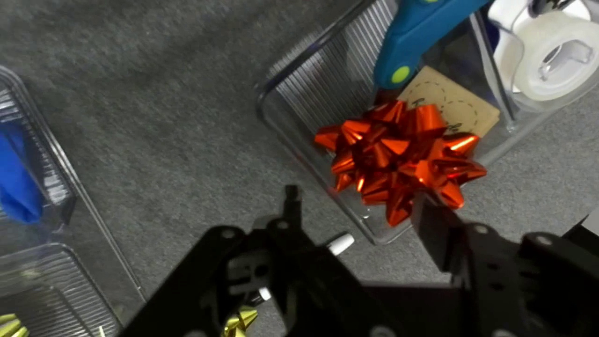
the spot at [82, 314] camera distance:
20 cm.
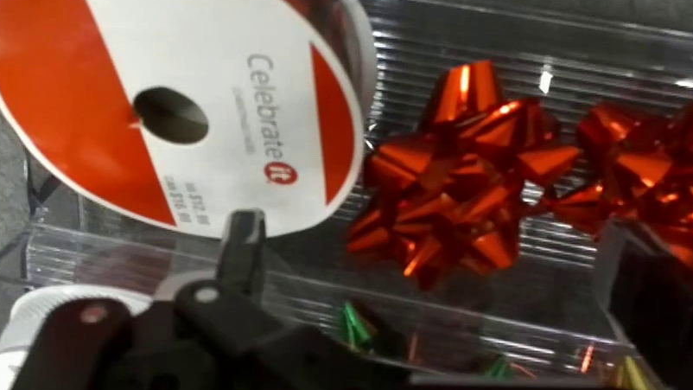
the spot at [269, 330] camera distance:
10 cm.
